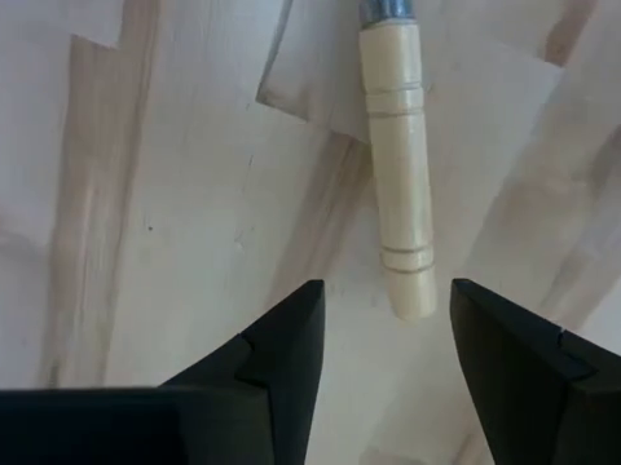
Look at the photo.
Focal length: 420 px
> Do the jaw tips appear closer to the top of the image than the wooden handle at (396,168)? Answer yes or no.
No
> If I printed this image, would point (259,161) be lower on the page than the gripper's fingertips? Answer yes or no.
No
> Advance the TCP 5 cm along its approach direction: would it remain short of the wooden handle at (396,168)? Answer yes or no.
No
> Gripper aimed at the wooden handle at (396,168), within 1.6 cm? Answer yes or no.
No
